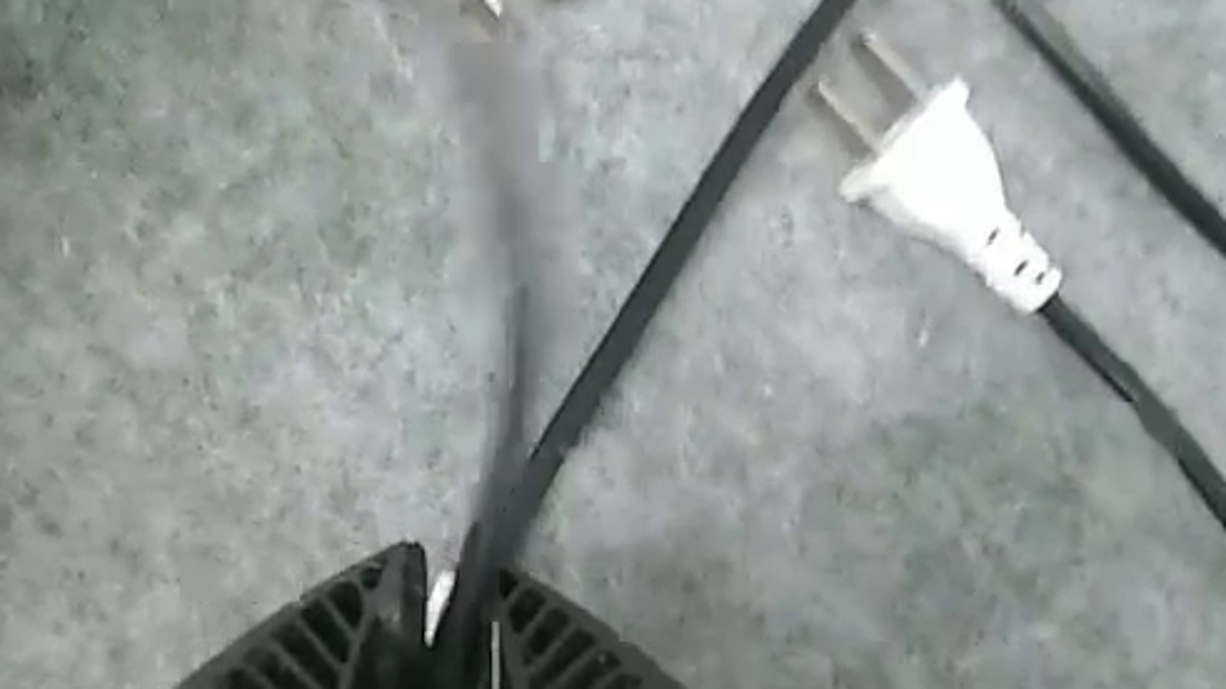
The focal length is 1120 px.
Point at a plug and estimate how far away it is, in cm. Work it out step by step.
Position in the image: (930, 175)
Edges: (908, 233), (977, 126)
Apparent span = sqrt((977 - 908)^2 + (233 - 126)^2) = 127 px
True span ≈ 2.0 cm
Distance from the camera = focal length * true span / apparent span = 1120 * 2.0 / 127 = 17.6 cm
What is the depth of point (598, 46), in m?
0.194
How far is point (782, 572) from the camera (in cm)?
17.8
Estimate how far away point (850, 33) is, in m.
0.203
